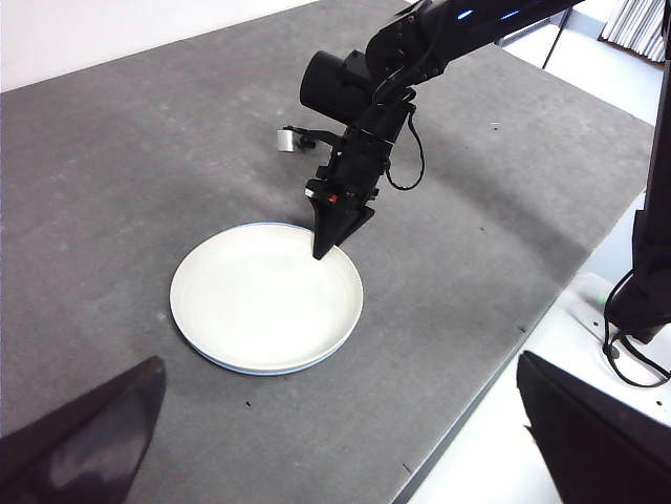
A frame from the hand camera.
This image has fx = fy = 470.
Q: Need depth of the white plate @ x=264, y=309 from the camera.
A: 52.2cm.
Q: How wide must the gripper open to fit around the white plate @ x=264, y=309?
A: The white plate @ x=264, y=309: about 20.7cm.
